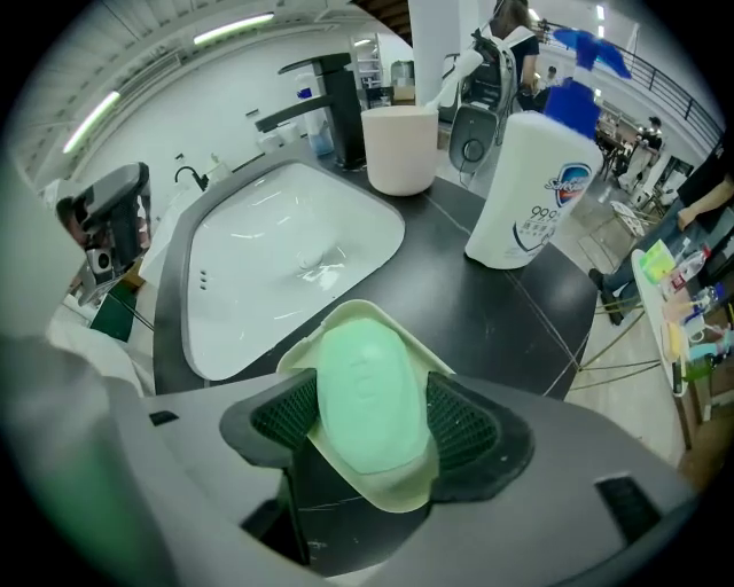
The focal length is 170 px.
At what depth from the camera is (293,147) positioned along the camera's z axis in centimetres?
43.3

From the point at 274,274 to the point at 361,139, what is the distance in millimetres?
253

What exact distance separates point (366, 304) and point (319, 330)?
0.134 feet

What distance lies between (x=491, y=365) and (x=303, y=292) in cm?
16.7

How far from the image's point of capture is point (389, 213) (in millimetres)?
191

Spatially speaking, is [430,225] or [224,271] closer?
[430,225]

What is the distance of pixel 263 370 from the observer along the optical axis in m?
0.121

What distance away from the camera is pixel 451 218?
0.173 meters

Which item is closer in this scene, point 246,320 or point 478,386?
point 478,386

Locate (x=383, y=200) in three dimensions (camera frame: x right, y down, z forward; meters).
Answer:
(0.019, -0.110, 0.206)

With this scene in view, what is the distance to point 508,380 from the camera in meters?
0.095

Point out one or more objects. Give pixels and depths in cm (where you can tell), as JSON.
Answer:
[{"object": "soap dish", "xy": [381, 492]}, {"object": "white bottle", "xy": [531, 190]}, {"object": "cup", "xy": [400, 148], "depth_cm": 14.6}]

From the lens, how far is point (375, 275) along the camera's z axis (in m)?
0.150

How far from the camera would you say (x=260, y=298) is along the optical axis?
161mm

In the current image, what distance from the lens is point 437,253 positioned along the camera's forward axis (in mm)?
153

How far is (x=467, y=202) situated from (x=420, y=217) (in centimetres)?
6.8

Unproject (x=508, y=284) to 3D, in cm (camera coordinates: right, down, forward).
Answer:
(12.3, -0.2, 12.9)

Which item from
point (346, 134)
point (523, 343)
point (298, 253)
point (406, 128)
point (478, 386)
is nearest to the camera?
point (478, 386)
